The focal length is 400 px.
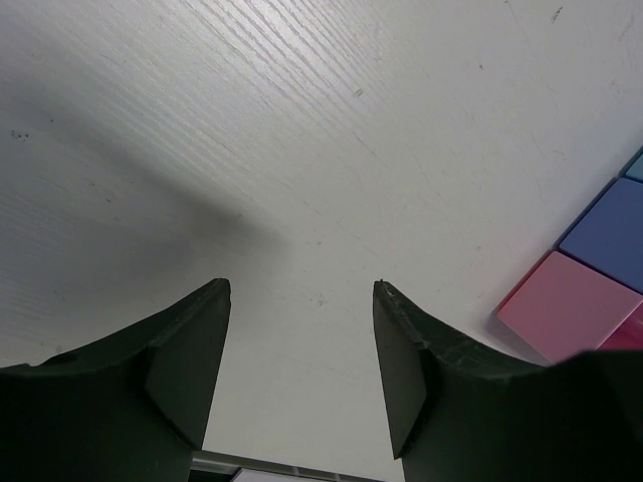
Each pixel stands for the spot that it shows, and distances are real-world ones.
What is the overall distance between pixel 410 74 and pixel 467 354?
0.530ft

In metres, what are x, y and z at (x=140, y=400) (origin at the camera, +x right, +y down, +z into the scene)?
(-0.034, 0.030, 0.076)

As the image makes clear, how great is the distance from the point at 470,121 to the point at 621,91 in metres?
0.129

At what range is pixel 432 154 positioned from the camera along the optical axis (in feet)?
0.744

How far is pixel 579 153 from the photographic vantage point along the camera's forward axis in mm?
277

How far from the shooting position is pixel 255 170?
189 millimetres

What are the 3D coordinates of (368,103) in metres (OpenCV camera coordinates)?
(0.027, -0.070, 0.196)

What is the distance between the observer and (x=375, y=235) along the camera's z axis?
0.238 meters

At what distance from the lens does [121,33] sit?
14.3cm

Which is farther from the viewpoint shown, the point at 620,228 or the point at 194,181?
the point at 620,228

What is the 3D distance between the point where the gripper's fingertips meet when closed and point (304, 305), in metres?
0.095

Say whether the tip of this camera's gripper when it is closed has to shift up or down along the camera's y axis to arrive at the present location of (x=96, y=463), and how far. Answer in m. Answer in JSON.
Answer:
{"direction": "down", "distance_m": 0.020}

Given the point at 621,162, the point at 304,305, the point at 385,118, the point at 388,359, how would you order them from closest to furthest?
the point at 388,359
the point at 385,118
the point at 304,305
the point at 621,162

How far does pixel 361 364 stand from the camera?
0.955ft

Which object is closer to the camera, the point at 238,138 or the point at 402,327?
the point at 402,327

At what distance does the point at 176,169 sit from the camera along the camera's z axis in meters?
0.174

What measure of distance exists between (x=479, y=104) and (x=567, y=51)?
6.5cm

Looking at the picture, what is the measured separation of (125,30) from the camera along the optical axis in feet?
0.471

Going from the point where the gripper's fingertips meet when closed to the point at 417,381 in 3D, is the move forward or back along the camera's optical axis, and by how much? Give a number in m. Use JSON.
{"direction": "back", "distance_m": 0.067}

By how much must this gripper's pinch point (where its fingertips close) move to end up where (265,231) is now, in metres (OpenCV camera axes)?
(-0.020, -0.024, 0.057)

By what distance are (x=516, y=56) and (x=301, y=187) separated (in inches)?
5.59

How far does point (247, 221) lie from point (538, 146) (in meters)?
0.198

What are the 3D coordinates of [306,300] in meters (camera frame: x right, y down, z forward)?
(-0.004, 0.034, 0.241)

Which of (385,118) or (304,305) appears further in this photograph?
(304,305)

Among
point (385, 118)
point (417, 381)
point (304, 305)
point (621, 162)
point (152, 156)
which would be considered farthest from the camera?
point (621, 162)

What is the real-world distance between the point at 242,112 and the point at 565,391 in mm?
163

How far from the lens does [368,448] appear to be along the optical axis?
1.162 ft
